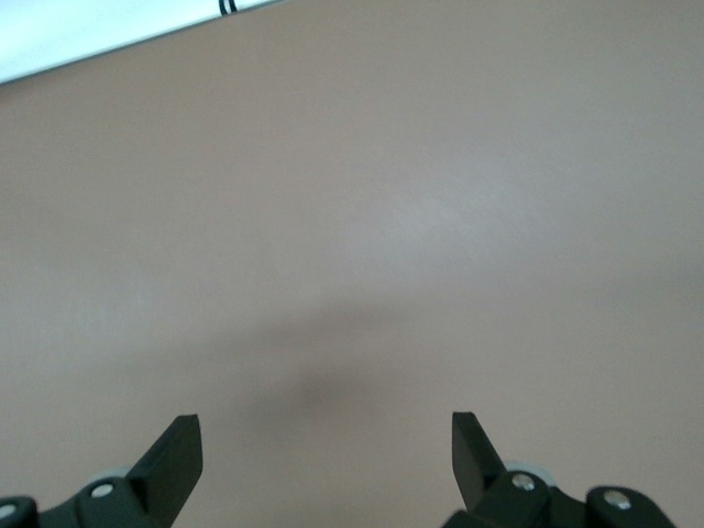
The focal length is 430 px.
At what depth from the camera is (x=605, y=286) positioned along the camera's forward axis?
1.405ft

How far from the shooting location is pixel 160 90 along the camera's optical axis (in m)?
0.477

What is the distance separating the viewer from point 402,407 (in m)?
0.447

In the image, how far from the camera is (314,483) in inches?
17.89

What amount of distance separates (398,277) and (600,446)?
0.265 meters

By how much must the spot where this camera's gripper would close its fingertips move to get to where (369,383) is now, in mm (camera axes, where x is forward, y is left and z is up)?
(288, -26, -65)

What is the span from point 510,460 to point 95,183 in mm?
547

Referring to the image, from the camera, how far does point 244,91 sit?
0.467 m

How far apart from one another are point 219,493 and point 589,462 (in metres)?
0.391

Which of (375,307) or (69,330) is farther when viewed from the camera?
(69,330)

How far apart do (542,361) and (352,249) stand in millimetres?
227

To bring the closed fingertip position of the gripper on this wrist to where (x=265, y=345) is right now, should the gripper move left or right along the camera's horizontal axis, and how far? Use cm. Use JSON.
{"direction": "left", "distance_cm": 8.6}

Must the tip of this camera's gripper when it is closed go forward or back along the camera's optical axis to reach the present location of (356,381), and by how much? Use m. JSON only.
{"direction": "forward", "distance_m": 0.289}

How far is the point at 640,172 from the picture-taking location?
1.398 ft

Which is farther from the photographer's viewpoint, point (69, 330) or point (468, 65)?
point (69, 330)

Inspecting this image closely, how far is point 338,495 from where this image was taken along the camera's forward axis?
0.451m

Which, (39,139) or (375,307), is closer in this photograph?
(375,307)

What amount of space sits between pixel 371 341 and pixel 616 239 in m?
0.271

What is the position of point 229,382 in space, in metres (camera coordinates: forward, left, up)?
(0.466, 0.138, -0.128)

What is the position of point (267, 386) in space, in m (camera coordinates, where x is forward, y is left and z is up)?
(0.462, 0.094, -0.131)

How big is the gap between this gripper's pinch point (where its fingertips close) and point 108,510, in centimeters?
8.2

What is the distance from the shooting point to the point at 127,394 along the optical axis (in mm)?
478

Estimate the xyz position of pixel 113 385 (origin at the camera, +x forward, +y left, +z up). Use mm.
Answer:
(480, 274, -136)

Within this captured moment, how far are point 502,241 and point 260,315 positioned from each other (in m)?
0.268

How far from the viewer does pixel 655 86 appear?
1.395 ft
